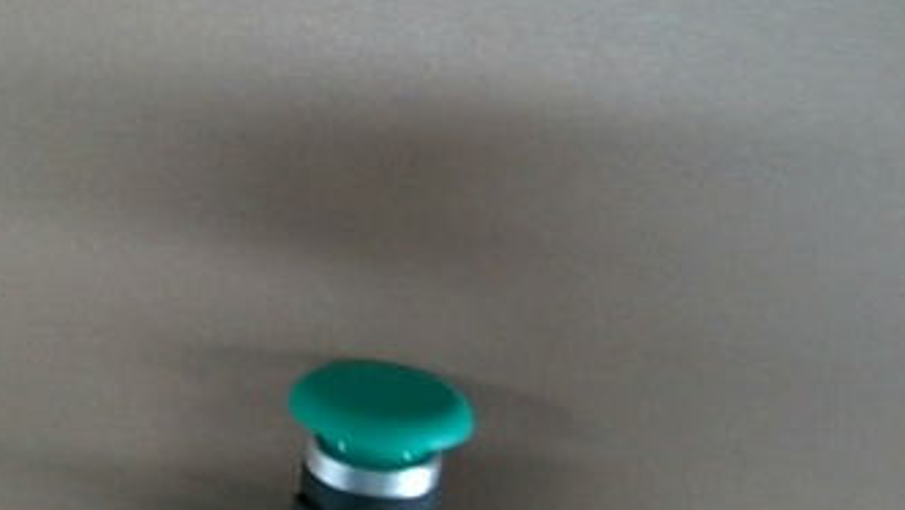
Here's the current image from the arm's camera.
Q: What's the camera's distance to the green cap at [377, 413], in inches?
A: 8.4in.
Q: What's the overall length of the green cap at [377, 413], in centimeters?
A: 3.7cm.
